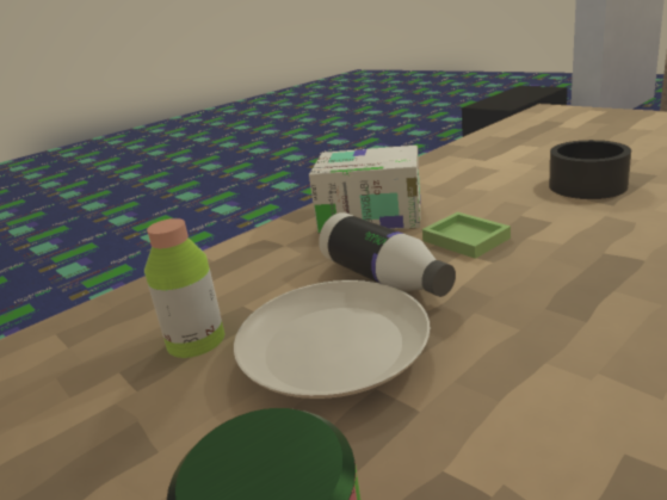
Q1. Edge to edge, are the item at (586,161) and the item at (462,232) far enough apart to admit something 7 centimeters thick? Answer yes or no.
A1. Yes

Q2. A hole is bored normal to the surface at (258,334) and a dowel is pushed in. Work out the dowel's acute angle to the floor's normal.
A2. ~31 deg

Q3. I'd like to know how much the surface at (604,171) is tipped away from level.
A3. ~90 deg

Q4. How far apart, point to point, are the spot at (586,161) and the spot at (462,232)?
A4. ~18 centimeters

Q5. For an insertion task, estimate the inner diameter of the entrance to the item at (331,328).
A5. ~15 centimeters

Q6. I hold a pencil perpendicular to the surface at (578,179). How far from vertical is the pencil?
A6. ~90 deg

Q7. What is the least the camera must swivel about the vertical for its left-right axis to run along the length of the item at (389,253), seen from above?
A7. ~52 deg

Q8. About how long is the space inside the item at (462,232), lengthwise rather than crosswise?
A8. ~6 centimeters

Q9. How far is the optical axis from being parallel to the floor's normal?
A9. ~65 deg

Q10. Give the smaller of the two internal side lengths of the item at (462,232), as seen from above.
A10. ~5 centimeters

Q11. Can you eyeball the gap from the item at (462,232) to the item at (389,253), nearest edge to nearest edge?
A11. ~6 centimeters

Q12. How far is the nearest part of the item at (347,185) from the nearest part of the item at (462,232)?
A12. ~3 centimeters

